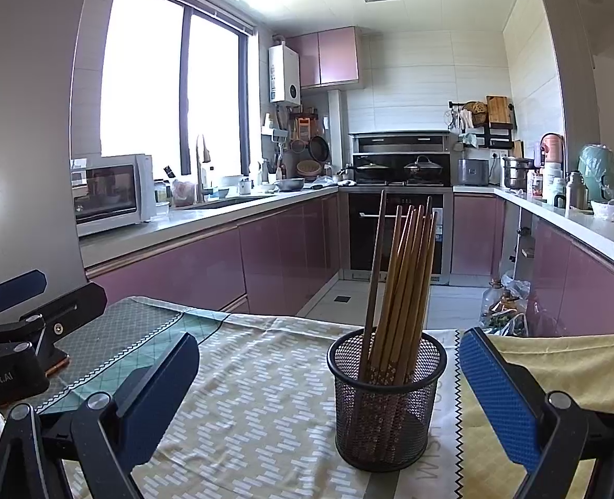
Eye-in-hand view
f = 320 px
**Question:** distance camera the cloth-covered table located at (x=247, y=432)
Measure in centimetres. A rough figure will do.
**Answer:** About 27 cm.

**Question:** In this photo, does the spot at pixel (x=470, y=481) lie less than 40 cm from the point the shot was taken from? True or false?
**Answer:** True.

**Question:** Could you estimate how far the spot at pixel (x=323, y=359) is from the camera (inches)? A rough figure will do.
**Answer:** About 15 in from the camera.

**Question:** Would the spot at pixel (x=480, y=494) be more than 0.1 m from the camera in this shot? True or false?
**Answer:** True.

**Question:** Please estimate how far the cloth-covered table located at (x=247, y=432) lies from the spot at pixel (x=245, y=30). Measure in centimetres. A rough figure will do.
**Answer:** Around 278 cm.

